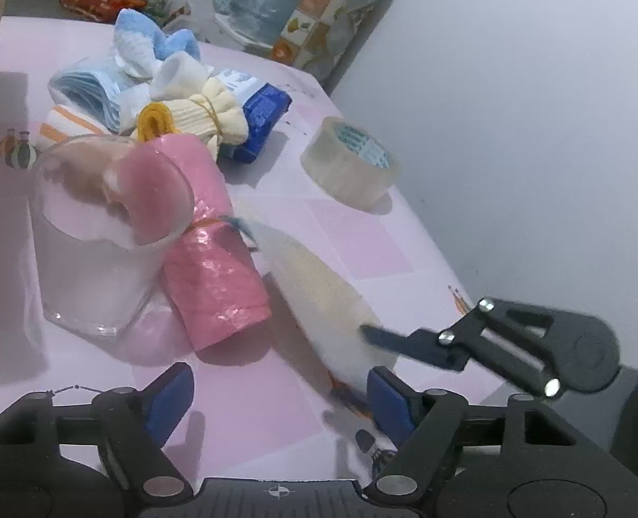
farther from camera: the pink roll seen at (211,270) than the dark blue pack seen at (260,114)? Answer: No
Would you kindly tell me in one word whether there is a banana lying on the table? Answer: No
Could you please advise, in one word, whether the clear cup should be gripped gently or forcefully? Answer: Gently
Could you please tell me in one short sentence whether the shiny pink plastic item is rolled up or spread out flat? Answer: The shiny pink plastic item is rolled up.
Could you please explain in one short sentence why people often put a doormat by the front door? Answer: A doormat lets people wipe dirt and water off their shoes before going inside.
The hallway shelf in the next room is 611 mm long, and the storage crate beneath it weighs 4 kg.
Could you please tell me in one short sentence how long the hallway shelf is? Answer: The hallway shelf is 611 mm long.
